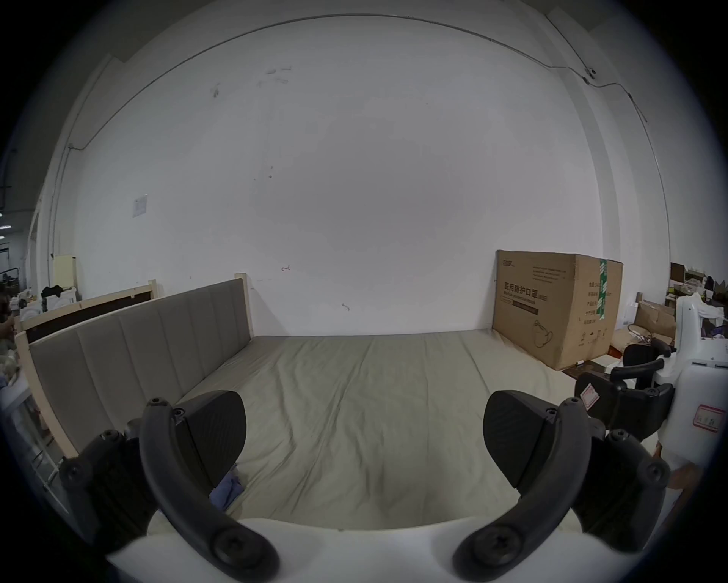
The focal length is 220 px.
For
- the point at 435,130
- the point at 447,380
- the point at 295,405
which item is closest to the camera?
the point at 295,405

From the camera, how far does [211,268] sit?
1.140 m

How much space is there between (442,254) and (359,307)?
1.830 ft

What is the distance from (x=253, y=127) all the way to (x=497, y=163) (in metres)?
1.552

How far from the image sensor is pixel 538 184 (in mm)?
1039

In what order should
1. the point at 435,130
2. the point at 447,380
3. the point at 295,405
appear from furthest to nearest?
the point at 435,130
the point at 447,380
the point at 295,405

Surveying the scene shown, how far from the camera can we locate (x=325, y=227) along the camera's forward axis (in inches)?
44.10

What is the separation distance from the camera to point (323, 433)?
1.588ft

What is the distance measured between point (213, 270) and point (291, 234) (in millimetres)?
575

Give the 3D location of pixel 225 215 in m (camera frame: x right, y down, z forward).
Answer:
(-0.845, -0.467, 1.088)

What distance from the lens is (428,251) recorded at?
1.153 metres

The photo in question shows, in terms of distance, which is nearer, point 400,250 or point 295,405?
point 295,405

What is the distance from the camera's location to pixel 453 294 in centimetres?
119.9

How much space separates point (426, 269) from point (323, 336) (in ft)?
2.271

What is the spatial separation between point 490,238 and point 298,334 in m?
1.287

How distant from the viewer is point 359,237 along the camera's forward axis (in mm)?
1134

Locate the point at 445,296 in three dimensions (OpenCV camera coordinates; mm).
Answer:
(470, 24, 1200)

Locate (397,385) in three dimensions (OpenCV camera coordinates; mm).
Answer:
(115, 327, 707)

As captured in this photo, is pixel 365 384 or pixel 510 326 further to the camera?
pixel 510 326

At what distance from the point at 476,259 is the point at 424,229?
0.364 meters

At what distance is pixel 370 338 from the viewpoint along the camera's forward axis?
45.25 inches

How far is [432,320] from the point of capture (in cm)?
122.2

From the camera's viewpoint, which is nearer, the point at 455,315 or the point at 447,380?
the point at 447,380
